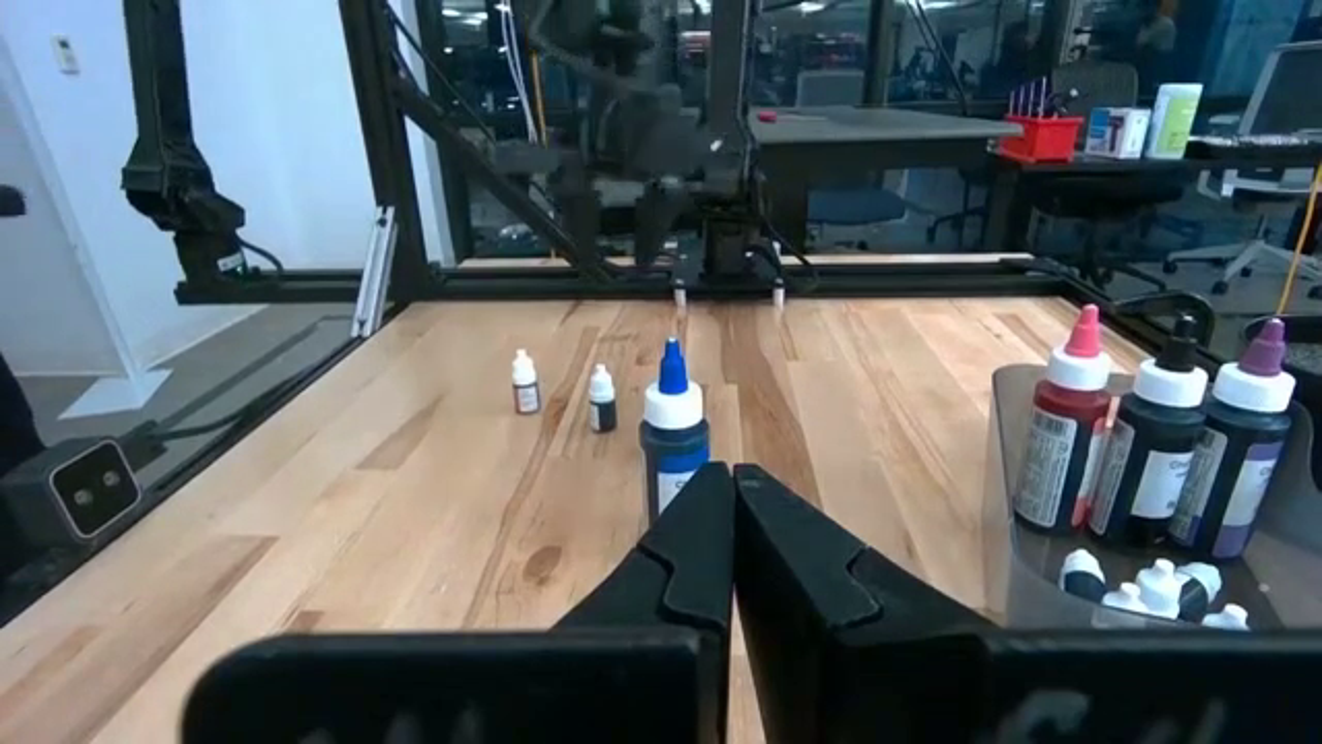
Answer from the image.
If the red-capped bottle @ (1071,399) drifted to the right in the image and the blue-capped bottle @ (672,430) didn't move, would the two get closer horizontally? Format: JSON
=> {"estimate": "no"}
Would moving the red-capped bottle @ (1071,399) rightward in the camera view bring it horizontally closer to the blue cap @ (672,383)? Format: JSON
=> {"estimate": "no"}
